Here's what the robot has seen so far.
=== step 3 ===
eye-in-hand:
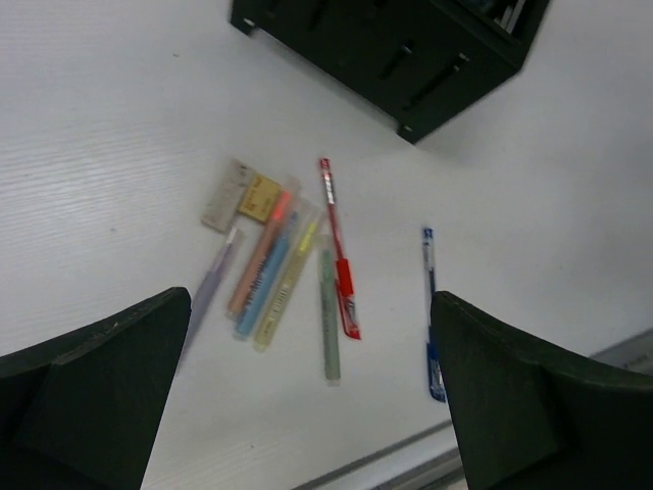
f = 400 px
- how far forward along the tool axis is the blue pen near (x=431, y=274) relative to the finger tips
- 0.125 m.
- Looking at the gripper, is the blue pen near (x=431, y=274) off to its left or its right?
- Right.
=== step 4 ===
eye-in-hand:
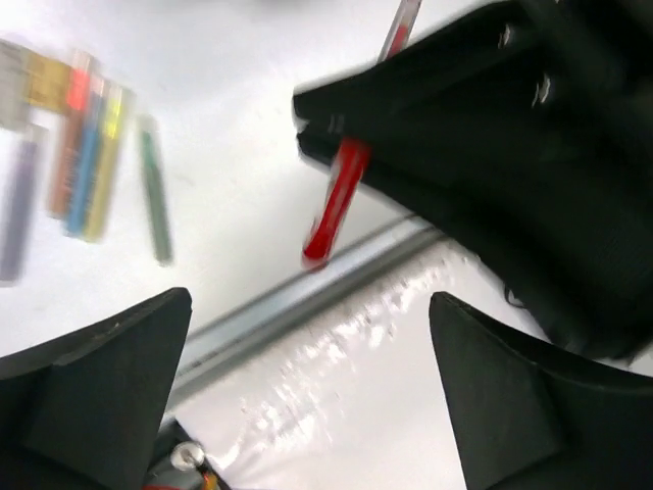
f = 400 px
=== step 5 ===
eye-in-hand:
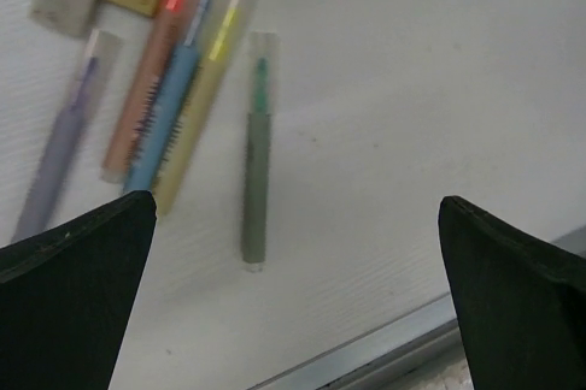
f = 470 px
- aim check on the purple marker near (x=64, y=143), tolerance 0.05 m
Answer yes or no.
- No.
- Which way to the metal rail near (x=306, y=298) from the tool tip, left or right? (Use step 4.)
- Left.
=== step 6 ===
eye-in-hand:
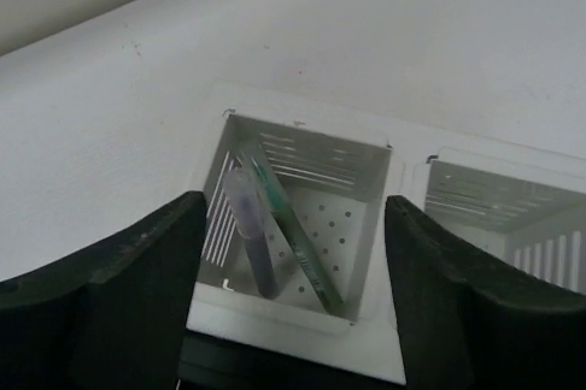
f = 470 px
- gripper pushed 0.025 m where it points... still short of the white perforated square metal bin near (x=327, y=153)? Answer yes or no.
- Yes.
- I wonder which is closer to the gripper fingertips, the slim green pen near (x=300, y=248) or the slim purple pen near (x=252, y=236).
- The slim purple pen.
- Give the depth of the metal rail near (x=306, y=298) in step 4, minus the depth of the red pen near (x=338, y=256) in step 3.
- 0.074 m.
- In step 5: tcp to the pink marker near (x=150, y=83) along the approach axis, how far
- 0.070 m.
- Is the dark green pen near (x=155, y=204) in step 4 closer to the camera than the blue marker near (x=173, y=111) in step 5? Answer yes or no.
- No.
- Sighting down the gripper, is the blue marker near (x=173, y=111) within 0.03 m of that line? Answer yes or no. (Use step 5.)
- No.
